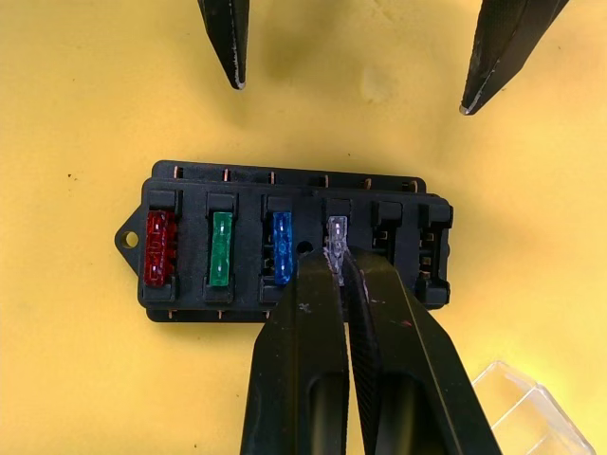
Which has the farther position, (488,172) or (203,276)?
(488,172)

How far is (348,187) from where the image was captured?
12.7 cm

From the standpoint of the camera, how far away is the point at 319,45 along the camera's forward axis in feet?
0.440

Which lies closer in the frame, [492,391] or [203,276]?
[203,276]

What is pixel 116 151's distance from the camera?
124 mm

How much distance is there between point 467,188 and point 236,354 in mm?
107

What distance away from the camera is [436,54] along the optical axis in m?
0.141

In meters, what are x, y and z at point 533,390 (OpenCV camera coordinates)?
(0.088, 0.062, 0.138)

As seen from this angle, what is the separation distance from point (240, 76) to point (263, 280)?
62 mm

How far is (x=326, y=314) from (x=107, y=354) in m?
0.094

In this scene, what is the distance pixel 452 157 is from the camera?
143 millimetres

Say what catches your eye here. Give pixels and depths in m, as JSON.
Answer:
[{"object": "grey fuse", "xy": [336, 227], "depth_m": 0.112}]

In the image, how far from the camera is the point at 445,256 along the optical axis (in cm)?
12.1

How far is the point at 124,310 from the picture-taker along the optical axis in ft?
0.404

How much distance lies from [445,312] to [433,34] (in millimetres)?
108

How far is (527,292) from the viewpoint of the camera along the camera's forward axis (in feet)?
0.477

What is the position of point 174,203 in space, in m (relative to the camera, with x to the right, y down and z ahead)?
(-0.038, -0.007, 0.107)
